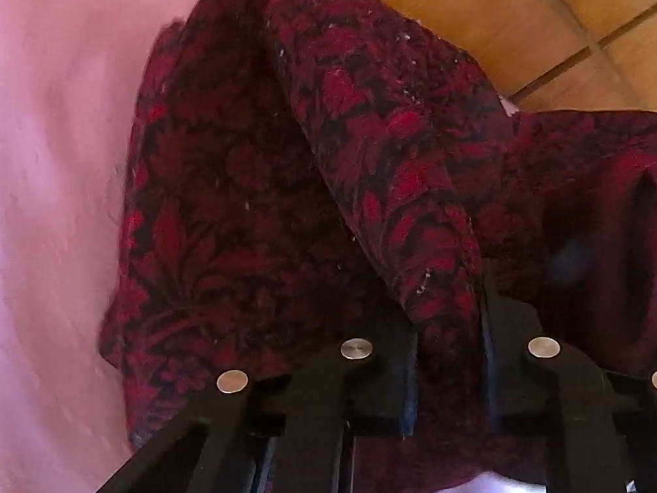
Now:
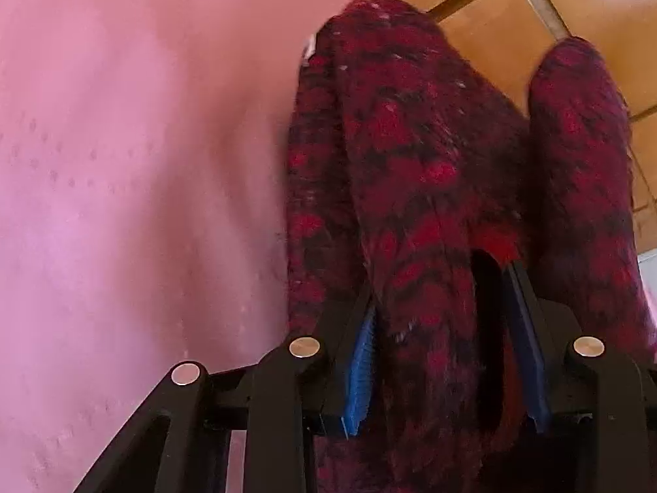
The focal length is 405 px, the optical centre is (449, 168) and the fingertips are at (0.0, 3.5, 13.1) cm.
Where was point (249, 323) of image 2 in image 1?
[71, 259]
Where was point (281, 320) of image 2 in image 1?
[109, 256]
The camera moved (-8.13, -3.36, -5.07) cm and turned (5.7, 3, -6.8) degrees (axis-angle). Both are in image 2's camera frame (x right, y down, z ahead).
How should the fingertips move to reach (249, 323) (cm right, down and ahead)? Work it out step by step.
In image 1: (71, 259)
Lens distortion: too large to triangulate
Depth: about 15.0 cm
Right of the camera: about -8.7 cm
Down from the camera: about 6.7 cm
Offset = (right, down, depth) - fingertips = (-8.7, 6.7, 15.0) - (0.0, 3.5, 13.1) = (-8.7, 3.2, 1.9) cm
Would closing now pinch that exact spot? no
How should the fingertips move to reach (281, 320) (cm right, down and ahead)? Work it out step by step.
In image 1: (109, 256)
Lens distortion: too large to triangulate
Depth: about 16.5 cm
Right of the camera: about -7.7 cm
Down from the camera: about 6.9 cm
Offset = (right, down, depth) - fingertips = (-7.7, 6.9, 16.5) - (0.0, 3.5, 13.1) = (-7.7, 3.4, 3.4) cm
Would closing now pinch that exact spot? no
